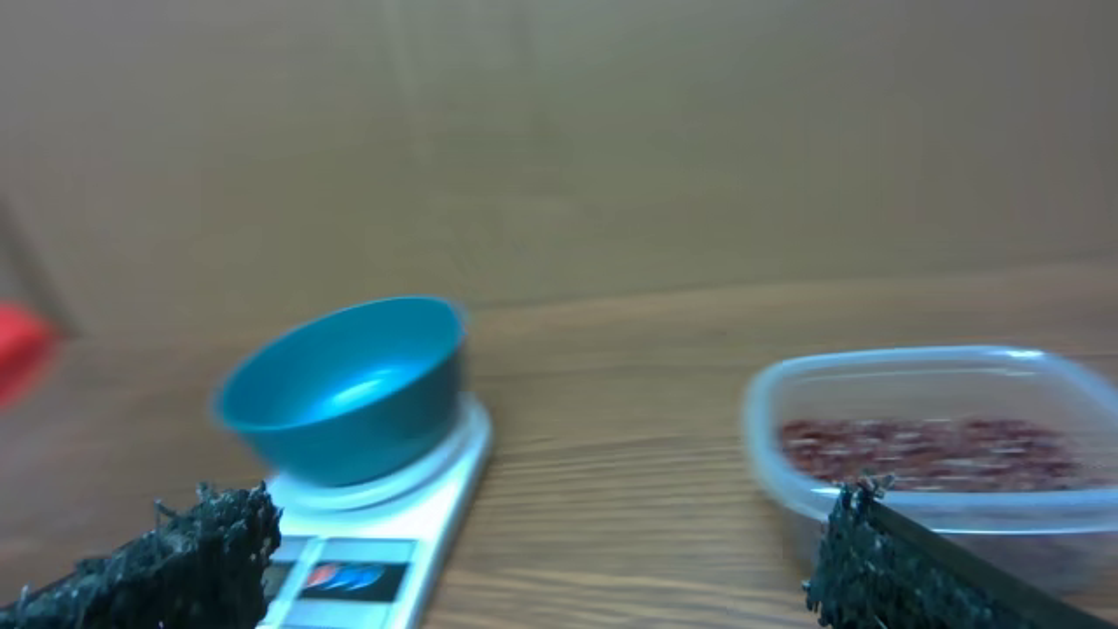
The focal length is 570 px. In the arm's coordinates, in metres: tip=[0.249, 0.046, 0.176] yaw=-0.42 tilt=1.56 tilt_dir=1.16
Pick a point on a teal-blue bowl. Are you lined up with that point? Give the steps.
Teal-blue bowl: pixel (371, 420)
Where the gripper would land if it went straight down: below the picture
Offset right in the picture ≈ -0.127 m
Offset up in the picture ≈ 0.193 m
Picture right, in the arm's axes = (cos(yaw), sin(yaw)) = (cos(-0.42), sin(-0.42)) = (0.913, -0.408)
Picture up, in the arm's axes = (-sin(yaw), cos(yaw)) = (0.408, 0.913)
Move = offset right × picture right + offset up × picture up = -0.127 × (0.913, -0.408) + 0.193 × (0.408, 0.913) = (-0.037, 0.228) m
Goal = tip + move = (0.249, 0.046) + (-0.037, 0.228) = (0.212, 0.274) m
Distance to move = √((-0.037)² + 0.228²) = 0.231 m
Lined up (within 0.02 m)? 0.231 ≥ 0.02, so no
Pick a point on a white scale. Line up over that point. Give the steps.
White scale: pixel (351, 577)
Where the gripper would land if it went straight down: below the picture
Offset right in the picture ≈ -0.150 m
Offset up in the picture ≈ 0.149 m
Picture right, in the arm's axes = (cos(yaw), sin(yaw)) = (cos(-0.42), sin(-0.42)) = (0.913, -0.408)
Picture up, in the arm's axes = (-sin(yaw), cos(yaw)) = (0.408, 0.913)
Move = offset right × picture right + offset up × picture up = -0.150 × (0.913, -0.408) + 0.149 × (0.408, 0.913) = (-0.076, 0.197) m
Goal = tip + move = (0.249, 0.046) + (-0.076, 0.197) = (0.173, 0.243) m
Distance to move = √((-0.076)² + 0.197²) = 0.211 m
Lined up already (within 0.02 m)? 0.211 ≥ 0.02, so no
